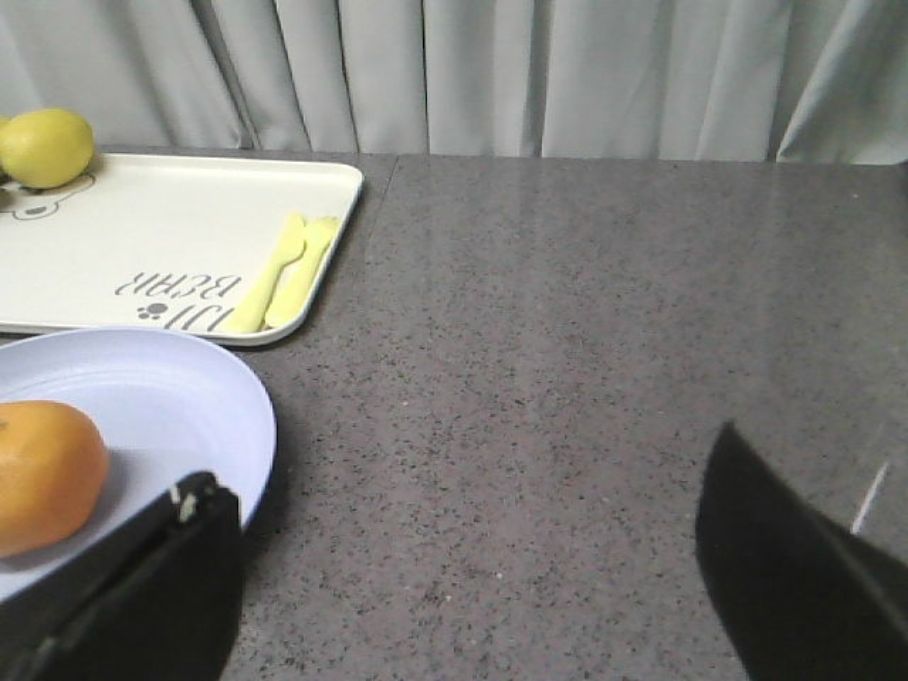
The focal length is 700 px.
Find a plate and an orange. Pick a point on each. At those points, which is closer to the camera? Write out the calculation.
Plate: at (175, 403), depth ~ 40.4 cm
Orange: at (54, 460), depth ~ 31.0 cm
Compare the depths: 31.0 < 40.4
Closer: orange
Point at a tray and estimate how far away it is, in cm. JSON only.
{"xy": [156, 241], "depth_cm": 56.0}
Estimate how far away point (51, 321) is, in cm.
47.5
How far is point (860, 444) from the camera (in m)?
0.385
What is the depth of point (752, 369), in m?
0.436
